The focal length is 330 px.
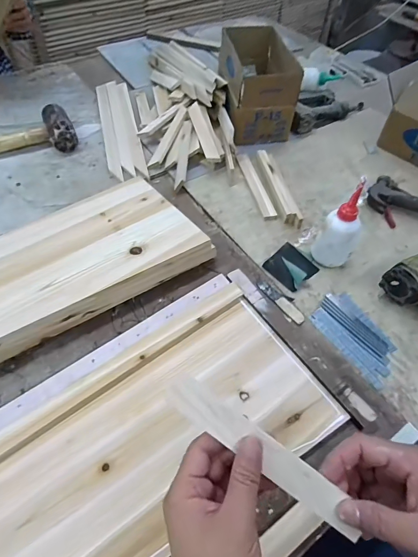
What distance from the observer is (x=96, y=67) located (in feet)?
3.21

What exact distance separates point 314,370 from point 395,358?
0.14 meters

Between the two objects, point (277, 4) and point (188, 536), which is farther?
point (277, 4)

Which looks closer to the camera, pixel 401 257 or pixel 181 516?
pixel 181 516

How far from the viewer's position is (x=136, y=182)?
0.65 m

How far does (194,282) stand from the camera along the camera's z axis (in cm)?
55.8

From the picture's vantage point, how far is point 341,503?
11.07 inches

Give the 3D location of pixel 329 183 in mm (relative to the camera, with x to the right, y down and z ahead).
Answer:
(260, -204, 722)

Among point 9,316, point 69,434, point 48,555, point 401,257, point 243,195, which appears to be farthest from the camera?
point 243,195

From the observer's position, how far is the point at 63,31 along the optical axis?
1302mm

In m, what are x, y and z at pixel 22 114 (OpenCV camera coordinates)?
(-0.457, -0.403, 0.821)

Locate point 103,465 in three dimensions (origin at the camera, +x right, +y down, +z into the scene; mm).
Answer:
(-121, 214, 383)

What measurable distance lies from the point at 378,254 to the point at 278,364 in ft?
0.99

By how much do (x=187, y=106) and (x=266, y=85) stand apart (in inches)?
7.42

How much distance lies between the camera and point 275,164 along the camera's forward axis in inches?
27.61

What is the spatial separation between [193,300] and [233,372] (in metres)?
0.12

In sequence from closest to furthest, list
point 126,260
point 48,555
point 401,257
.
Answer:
point 48,555 → point 126,260 → point 401,257

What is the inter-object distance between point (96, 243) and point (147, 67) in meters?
0.70

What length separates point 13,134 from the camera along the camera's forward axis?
706mm

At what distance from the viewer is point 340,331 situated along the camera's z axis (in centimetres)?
51.0

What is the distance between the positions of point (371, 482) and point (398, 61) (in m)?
2.79

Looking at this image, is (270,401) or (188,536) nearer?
(188,536)

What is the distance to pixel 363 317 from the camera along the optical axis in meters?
0.53
